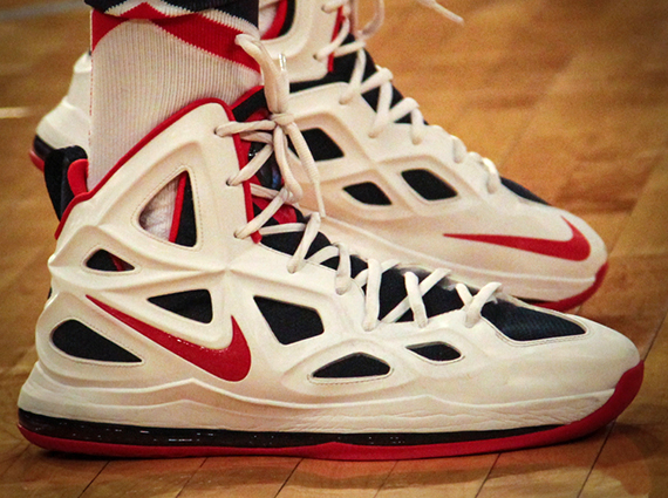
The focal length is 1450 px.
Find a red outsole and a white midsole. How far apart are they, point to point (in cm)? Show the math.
Red outsole: pixel (366, 451), depth ≈ 76.5 cm
White midsole: pixel (291, 415), depth ≈ 76.7 cm
Difference across the image ≈ 4.4 cm
Depth difference = 76.7 - 76.5 = 0.2 cm
Straight-line distance = sqrt(difference across the image^2 + depth difference^2) = sqrt(4.4^2 + 0.2^2) = 4.4 cm
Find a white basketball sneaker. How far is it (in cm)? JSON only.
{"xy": [281, 319], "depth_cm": 76.1}
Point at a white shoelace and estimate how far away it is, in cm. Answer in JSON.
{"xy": [311, 227], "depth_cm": 77.6}
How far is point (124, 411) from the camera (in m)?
0.778
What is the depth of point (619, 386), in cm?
75.6
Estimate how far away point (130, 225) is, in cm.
74.8
